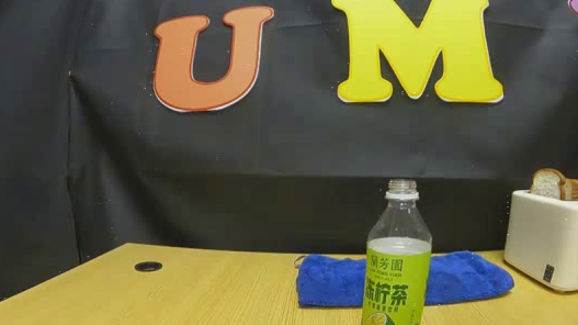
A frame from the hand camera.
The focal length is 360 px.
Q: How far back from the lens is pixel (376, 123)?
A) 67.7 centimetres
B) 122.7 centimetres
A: A
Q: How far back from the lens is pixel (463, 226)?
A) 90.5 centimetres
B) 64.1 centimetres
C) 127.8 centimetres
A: B
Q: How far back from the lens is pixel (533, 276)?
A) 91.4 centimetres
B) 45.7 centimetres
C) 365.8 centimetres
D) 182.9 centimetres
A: B
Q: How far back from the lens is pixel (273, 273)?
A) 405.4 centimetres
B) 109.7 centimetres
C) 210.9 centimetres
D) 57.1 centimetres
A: D
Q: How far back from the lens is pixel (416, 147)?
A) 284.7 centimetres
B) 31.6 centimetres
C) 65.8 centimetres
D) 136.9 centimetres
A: C
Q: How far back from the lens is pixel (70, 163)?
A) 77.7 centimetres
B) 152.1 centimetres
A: A
